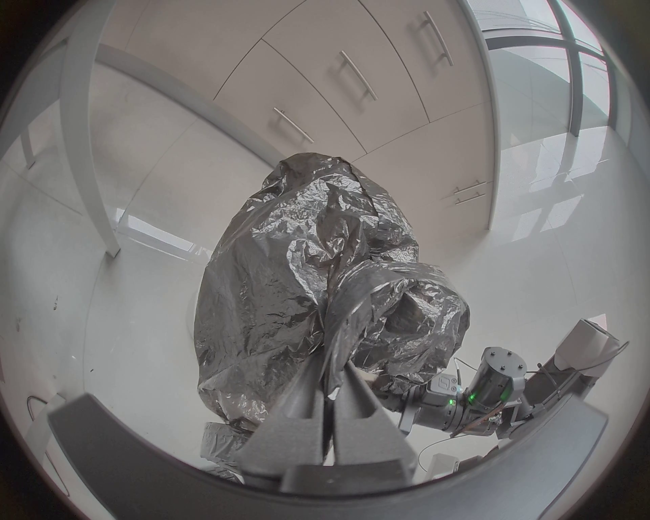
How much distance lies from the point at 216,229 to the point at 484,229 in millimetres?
1320

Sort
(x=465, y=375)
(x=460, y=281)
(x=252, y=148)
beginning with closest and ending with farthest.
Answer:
1. (x=252, y=148)
2. (x=465, y=375)
3. (x=460, y=281)

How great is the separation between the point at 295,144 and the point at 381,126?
27.2 cm

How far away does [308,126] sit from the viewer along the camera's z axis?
0.442 meters

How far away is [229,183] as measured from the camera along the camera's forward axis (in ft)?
1.544

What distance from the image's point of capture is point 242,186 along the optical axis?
0.507 meters

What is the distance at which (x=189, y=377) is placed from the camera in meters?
0.265

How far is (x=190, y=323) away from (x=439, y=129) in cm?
84.5

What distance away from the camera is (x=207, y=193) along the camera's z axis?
408mm

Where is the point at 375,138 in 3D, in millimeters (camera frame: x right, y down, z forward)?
(158, -380, 466)

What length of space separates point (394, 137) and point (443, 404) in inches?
25.12

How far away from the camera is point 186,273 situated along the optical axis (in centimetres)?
32.9

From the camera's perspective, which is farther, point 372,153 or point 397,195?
point 397,195

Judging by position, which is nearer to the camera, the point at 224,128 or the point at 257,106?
the point at 257,106

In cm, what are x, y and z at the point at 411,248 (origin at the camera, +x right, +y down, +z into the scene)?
(6.1, -0.8, 11.7)

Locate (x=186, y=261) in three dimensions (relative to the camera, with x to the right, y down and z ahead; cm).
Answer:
(-31.6, 0.3, 33.5)

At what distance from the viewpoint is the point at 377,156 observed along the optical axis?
20.76 inches

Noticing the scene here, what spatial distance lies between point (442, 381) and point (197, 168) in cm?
67.8

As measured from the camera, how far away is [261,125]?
0.431m

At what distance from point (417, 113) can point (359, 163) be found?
0.252 m

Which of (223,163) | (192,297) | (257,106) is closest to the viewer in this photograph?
(192,297)

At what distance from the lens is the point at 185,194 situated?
356 millimetres
